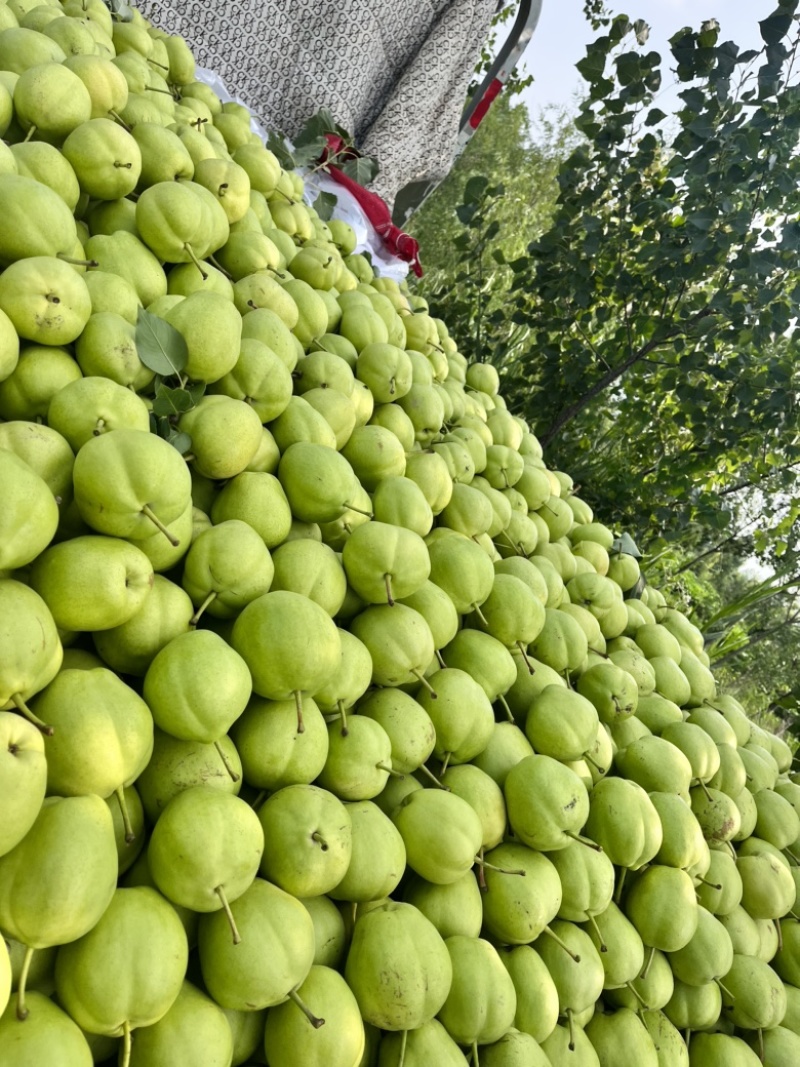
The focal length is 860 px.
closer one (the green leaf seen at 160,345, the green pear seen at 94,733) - the green pear
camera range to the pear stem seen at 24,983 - 45.1 centimeters
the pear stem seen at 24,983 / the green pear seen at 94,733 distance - 13.1 centimeters
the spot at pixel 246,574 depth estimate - 62.5 centimeters
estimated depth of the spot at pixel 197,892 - 50.5 centimeters
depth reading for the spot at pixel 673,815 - 81.2 centimeters
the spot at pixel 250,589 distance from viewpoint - 63.1 centimeters
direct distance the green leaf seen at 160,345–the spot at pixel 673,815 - 62.2 centimeters
